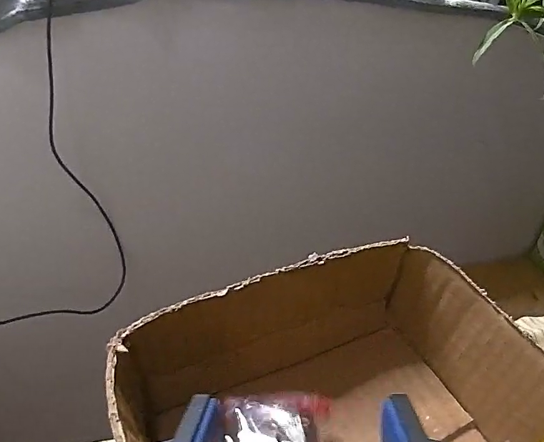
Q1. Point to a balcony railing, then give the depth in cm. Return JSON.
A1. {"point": null, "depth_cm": null}

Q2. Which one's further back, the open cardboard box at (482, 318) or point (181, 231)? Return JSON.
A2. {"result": "point (181, 231)"}

